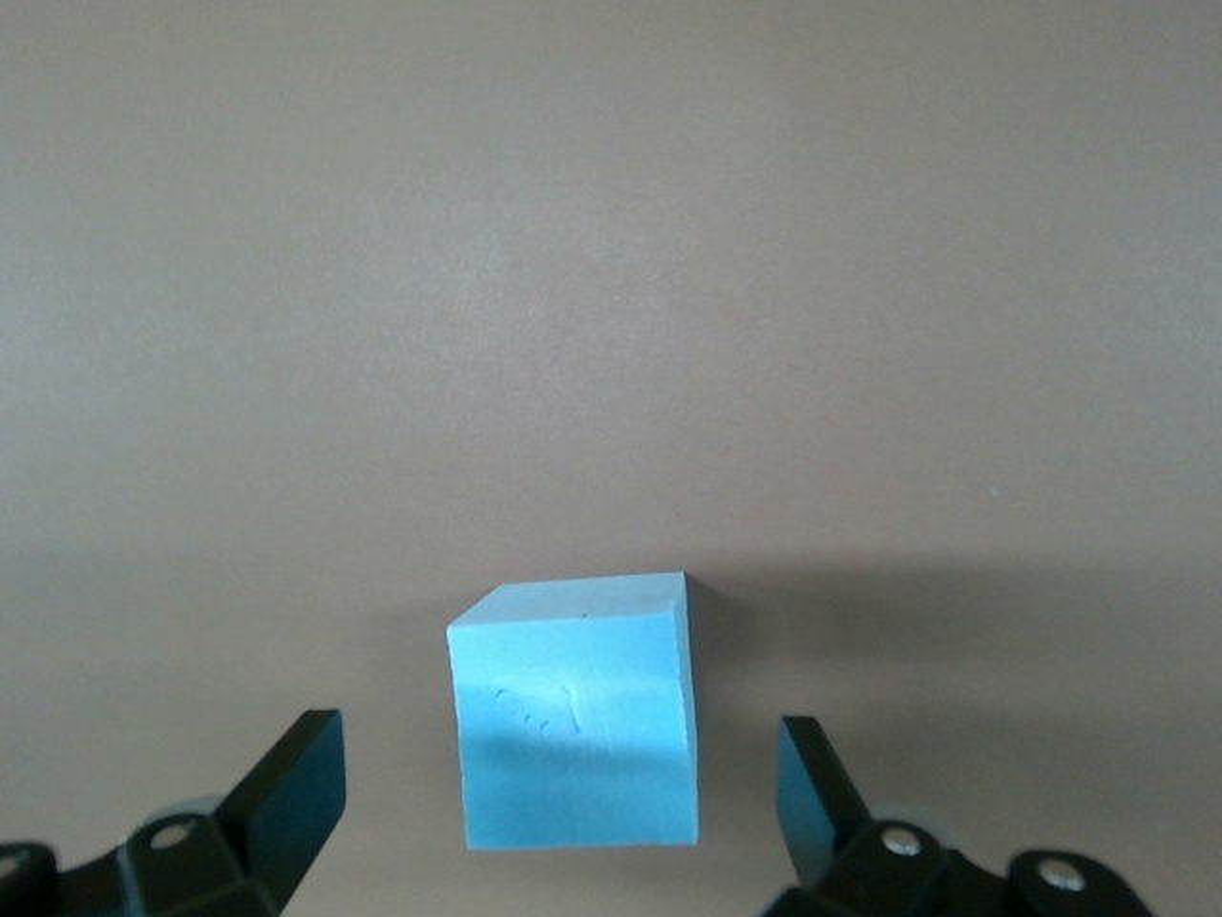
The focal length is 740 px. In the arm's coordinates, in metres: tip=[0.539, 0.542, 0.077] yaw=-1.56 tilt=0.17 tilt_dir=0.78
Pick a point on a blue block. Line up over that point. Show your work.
Blue block: pixel (573, 711)
Going straight down, the gripper lands at: (580, 703)
Offset right in the picture ≈ -0.001 m
Offset up in the picture ≈ -0.002 m
Picture right, in the arm's axes = (cos(yaw), sin(yaw)) = (cos(-1.56), sin(-1.56)) = (0.011, -1.000)
Picture up, in the arm's axes = (-sin(yaw), cos(yaw)) = (1.000, 0.011)
Move = offset right · picture right + offset up · picture up = -0.001 · (0.011, -1.000) + (-0.002) · (1.000, 0.011) = (-0.002, 0.001) m
Target = tip + move = (0.539, 0.542) + (-0.002, 0.001) = (0.537, 0.543) m
Length of the move = √((-0.002)² + 0.001²) = 0.002 m
Lined up before the move (within 0.02 m)? 0.002 < 0.02, so yes
